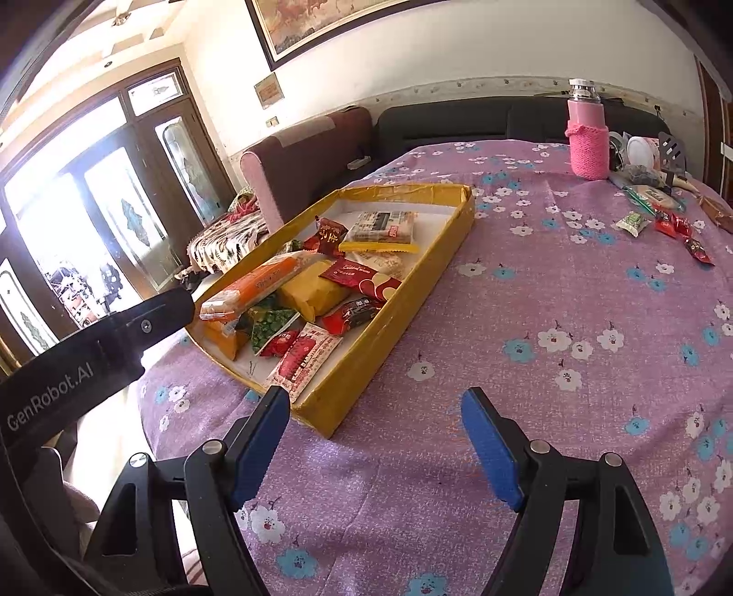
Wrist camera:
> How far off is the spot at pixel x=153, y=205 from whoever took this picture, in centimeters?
214.3
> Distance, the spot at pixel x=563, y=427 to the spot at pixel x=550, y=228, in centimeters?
24.0
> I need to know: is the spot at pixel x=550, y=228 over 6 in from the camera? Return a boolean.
True
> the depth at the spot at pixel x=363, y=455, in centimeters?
15.2
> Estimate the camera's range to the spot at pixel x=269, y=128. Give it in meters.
2.150
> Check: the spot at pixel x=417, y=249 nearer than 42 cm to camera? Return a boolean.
True
